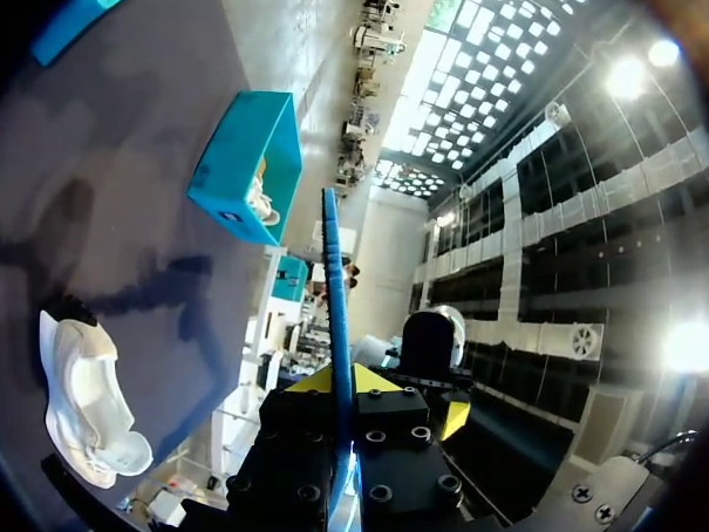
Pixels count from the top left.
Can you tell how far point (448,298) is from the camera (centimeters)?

Roughly 767.4cm

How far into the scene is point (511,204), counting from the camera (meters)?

Roughly 5.776m

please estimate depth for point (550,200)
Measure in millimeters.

Roughly 4572mm

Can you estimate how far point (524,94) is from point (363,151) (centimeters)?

Roughly 569.7cm

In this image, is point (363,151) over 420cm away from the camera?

Yes

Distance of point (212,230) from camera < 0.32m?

No

